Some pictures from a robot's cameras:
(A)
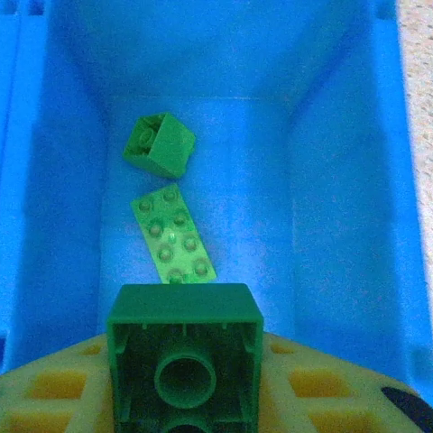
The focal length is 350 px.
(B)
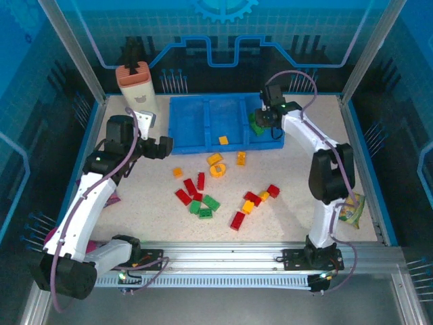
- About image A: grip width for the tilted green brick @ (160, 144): 4.3 cm
